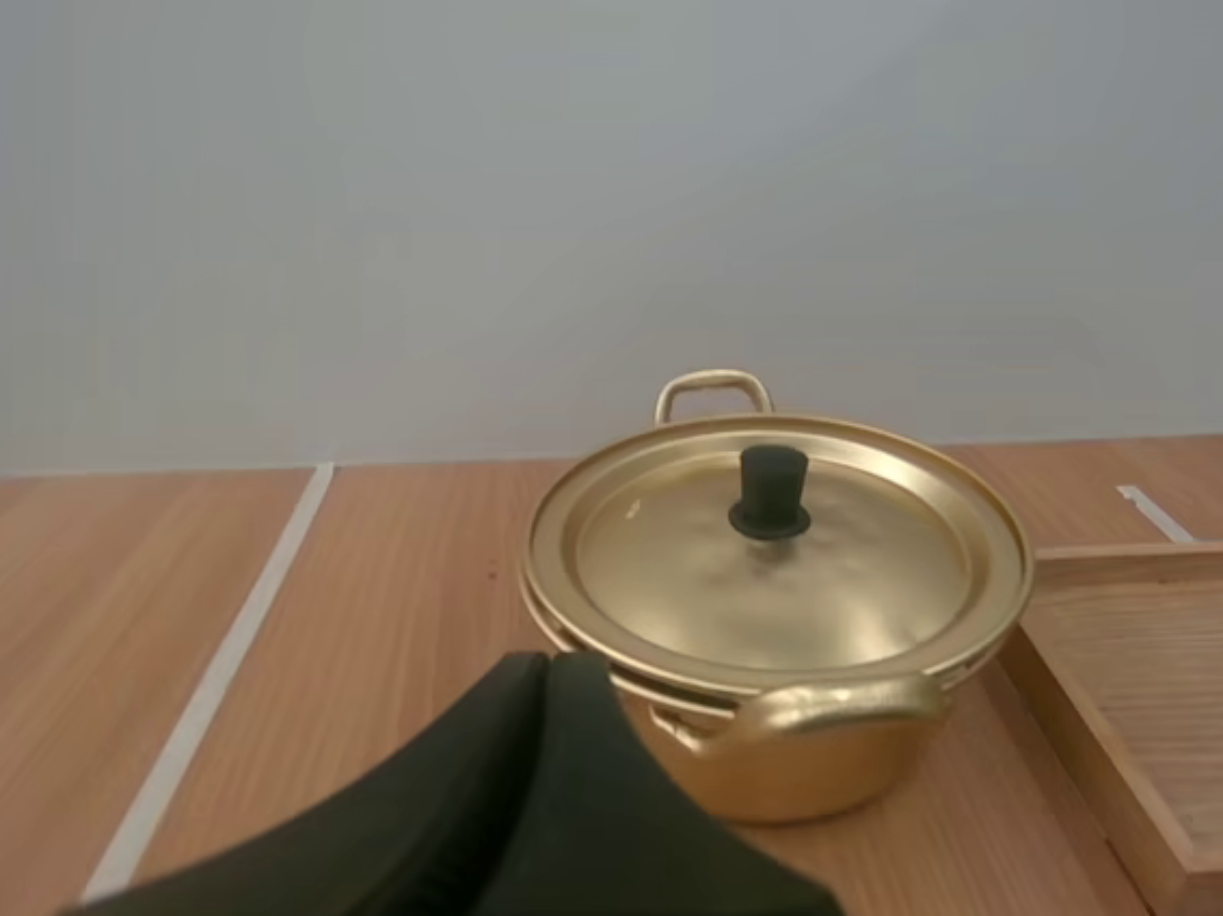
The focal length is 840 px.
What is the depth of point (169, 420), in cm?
47.2
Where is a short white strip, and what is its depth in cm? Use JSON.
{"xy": [117, 865], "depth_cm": 26.2}
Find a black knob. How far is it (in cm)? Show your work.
Location: (765, 513)
Endpoints: (769, 446), (769, 539)
Size in the image = 539 − 446 = 93 px
True size ≈ 3.1 cm
Depth = focal length × true size ÷ size in the image = 840 × 3.1 ÷ 93 = 28.0 cm
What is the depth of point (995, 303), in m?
0.465
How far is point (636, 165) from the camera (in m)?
0.417
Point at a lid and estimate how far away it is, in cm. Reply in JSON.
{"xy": [742, 556], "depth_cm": 27.5}
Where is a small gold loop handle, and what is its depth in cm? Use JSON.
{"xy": [705, 379], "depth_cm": 36.7}
